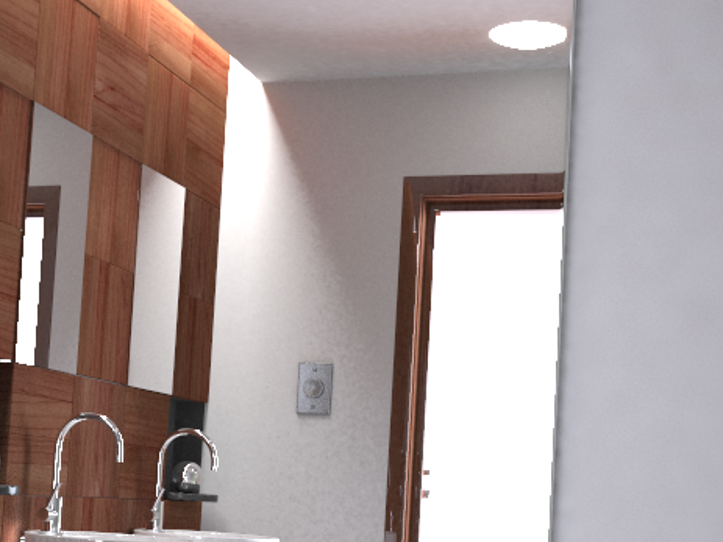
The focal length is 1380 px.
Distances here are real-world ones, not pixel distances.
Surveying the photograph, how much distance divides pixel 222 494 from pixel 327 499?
5.5 inches

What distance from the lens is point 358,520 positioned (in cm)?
168

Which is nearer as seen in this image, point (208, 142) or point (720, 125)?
point (720, 125)

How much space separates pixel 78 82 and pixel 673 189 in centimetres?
79

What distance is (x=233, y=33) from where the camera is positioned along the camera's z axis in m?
1.84

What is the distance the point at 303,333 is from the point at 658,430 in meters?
0.44

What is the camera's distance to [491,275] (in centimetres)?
169

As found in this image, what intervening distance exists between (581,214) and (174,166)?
528mm

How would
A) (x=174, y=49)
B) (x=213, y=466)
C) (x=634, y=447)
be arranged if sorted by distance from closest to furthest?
(x=634, y=447) < (x=213, y=466) < (x=174, y=49)

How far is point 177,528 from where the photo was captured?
1744 millimetres

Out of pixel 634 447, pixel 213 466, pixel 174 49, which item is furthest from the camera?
pixel 174 49

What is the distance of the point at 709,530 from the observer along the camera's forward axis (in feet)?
5.24

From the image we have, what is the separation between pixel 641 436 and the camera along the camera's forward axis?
164cm

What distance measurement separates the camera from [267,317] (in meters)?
1.76

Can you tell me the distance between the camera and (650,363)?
1.65 m

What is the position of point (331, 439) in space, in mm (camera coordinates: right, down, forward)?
(-36, 208, 1710)

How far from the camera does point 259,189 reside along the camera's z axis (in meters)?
1.79

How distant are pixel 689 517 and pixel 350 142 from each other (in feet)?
2.00

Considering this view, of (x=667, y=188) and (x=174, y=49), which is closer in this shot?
(x=667, y=188)

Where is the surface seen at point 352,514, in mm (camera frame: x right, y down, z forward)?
(-11, 298, 1687)

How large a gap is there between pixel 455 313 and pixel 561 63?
0.32m

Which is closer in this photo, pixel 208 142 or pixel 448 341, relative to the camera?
pixel 448 341

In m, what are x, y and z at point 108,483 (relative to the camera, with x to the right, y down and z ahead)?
(-0.33, 0.28, 1.78)
